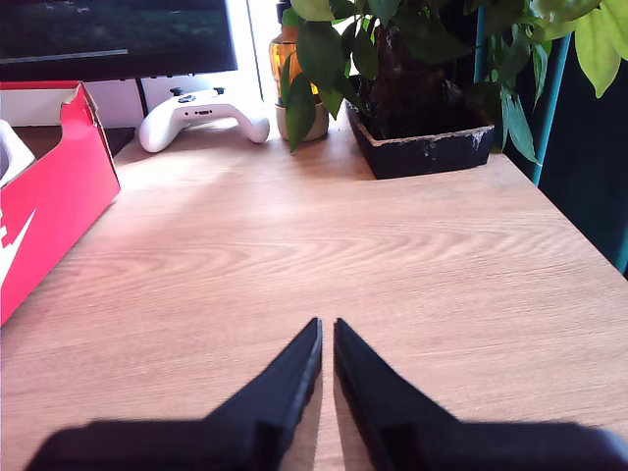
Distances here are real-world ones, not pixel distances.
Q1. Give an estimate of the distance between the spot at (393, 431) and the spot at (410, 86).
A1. Close to 46.2 cm.

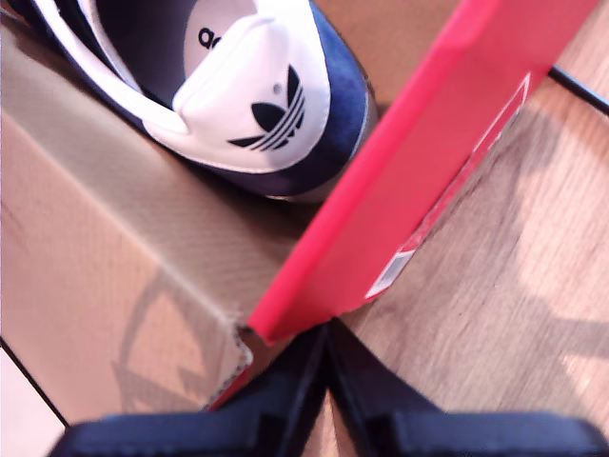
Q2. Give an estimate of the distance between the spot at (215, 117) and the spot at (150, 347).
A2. Close to 6.6 cm.

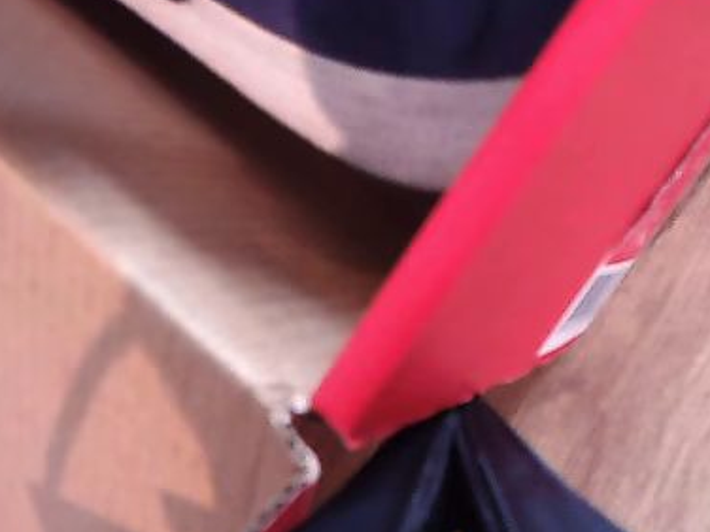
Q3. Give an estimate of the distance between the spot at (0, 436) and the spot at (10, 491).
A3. Close to 1.1 cm.

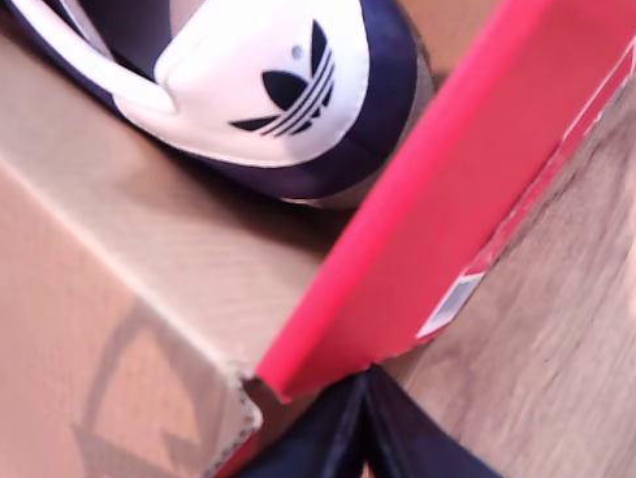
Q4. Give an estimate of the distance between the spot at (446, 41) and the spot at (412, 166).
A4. Close to 13.0 cm.

